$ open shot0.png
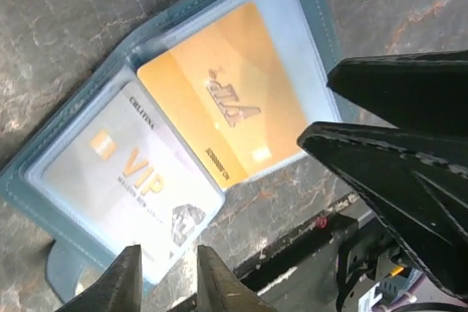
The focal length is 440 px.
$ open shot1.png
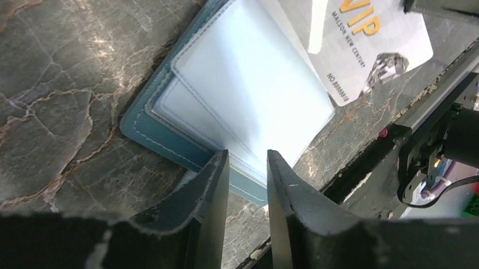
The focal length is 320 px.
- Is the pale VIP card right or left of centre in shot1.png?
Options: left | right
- right
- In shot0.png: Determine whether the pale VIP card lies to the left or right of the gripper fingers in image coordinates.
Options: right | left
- left
